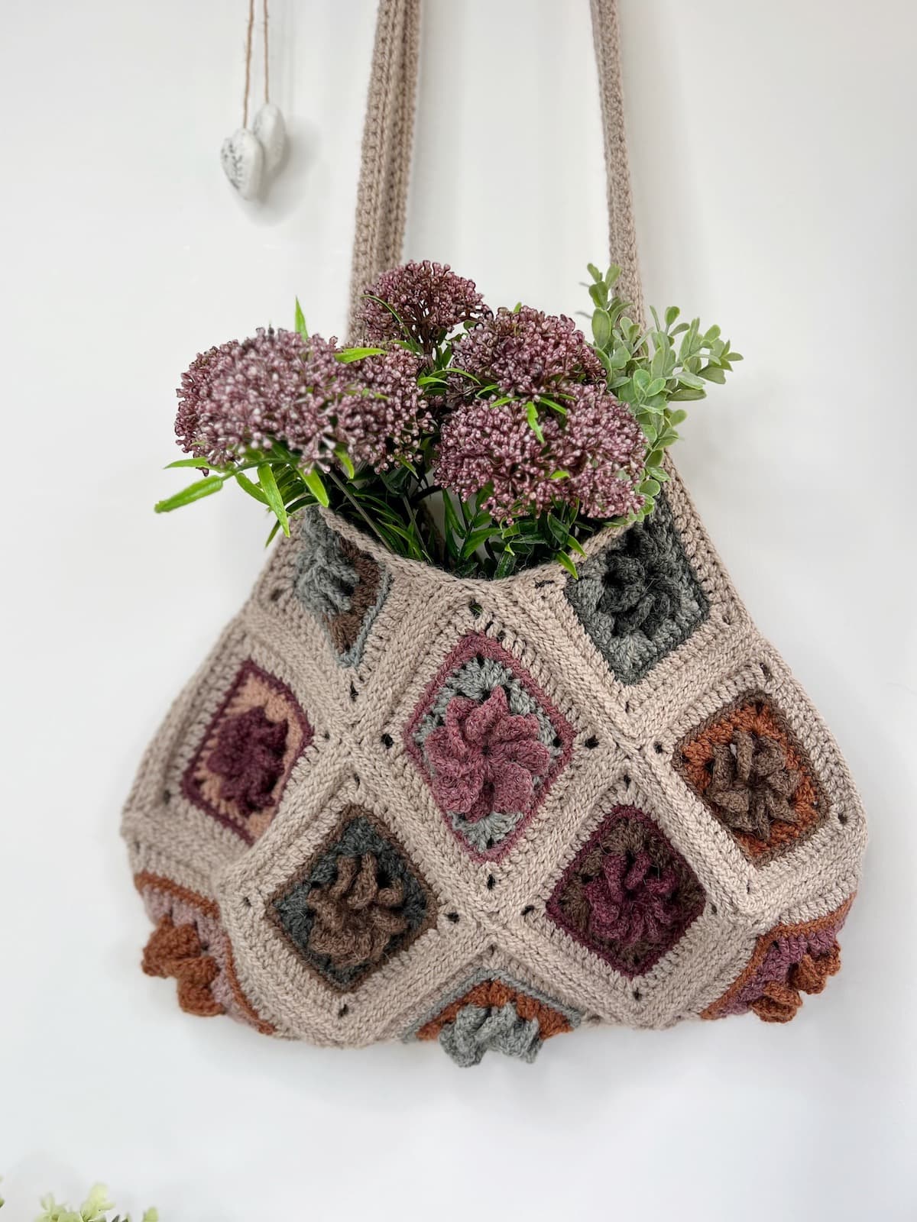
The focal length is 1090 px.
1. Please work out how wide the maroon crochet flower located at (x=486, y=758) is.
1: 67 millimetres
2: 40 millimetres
1
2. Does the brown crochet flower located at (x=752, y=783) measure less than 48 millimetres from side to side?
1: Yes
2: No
2
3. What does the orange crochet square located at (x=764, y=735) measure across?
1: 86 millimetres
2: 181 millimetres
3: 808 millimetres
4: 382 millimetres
1
